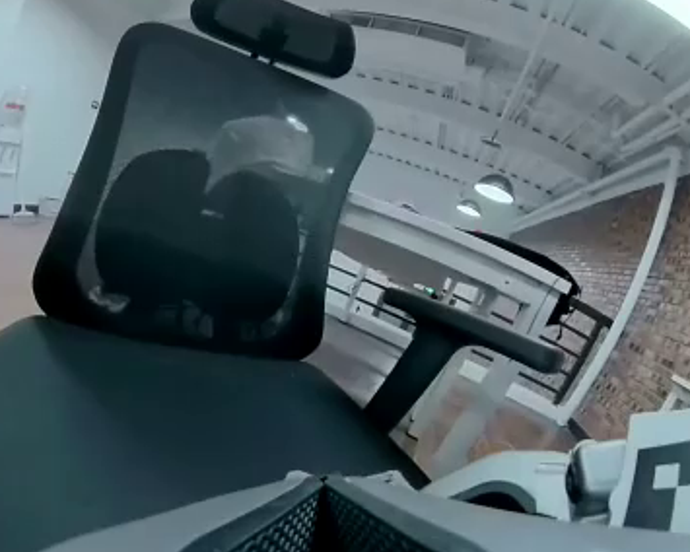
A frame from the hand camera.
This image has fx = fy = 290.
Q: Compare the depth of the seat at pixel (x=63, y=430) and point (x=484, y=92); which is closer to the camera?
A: The seat at pixel (x=63, y=430)
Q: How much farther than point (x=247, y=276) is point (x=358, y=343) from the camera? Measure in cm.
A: 167.8 cm
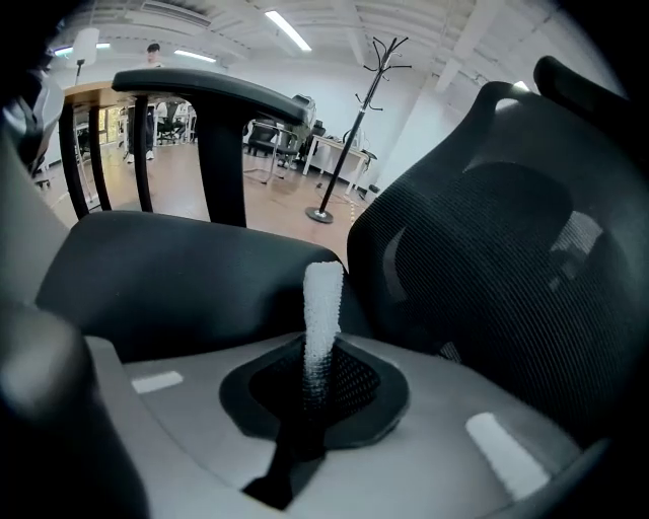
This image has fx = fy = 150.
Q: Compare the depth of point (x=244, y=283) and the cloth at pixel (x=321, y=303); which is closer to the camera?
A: The cloth at pixel (x=321, y=303)
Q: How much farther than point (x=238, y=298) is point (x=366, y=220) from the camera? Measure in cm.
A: 10.4 cm
